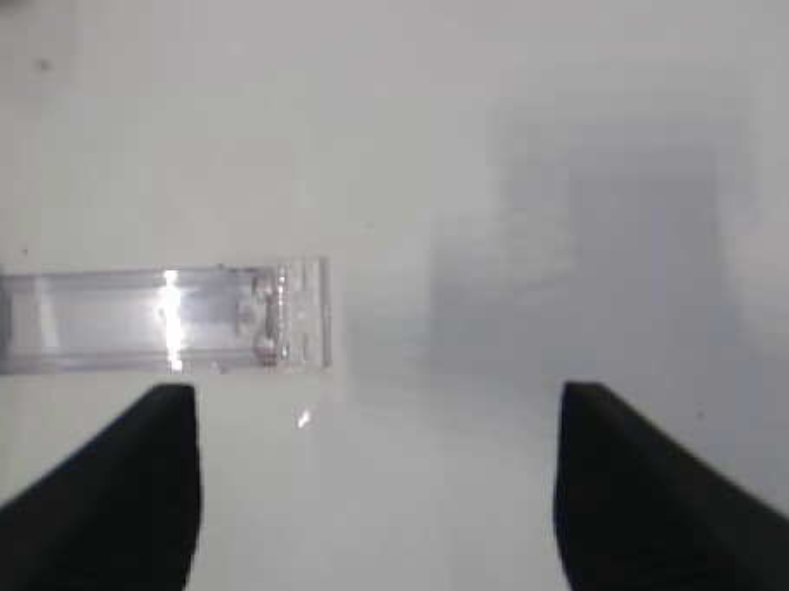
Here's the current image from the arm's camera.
The patty rack seen at (115, 319) is located 19.8 cm from the end effector's fingertips.
